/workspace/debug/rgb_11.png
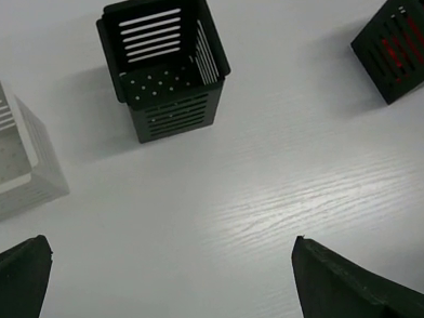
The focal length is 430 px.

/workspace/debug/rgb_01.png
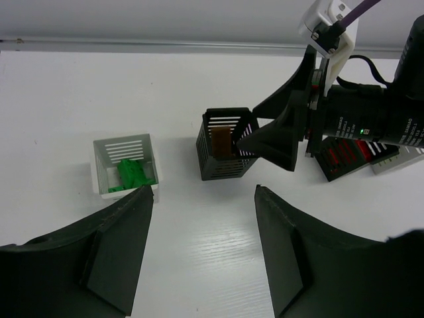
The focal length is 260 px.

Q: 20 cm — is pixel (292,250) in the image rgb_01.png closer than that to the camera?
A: Yes
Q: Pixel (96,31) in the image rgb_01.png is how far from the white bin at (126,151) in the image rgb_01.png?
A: 32.3 cm
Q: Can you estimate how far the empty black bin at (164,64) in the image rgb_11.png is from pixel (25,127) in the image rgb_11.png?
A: 16.9 cm
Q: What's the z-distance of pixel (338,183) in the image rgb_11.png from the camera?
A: 41.7 cm
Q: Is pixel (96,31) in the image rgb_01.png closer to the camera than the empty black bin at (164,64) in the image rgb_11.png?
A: No
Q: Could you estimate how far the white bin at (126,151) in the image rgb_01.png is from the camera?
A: 39.0 cm
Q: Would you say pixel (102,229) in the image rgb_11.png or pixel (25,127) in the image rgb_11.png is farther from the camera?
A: Pixel (102,229) in the image rgb_11.png
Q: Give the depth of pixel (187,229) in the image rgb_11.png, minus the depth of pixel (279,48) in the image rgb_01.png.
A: -25.1 cm
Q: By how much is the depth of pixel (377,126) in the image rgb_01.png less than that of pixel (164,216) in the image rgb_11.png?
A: 14.0 cm
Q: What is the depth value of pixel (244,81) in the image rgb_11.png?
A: 43.4 cm
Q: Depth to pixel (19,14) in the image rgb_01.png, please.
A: 48.5 cm
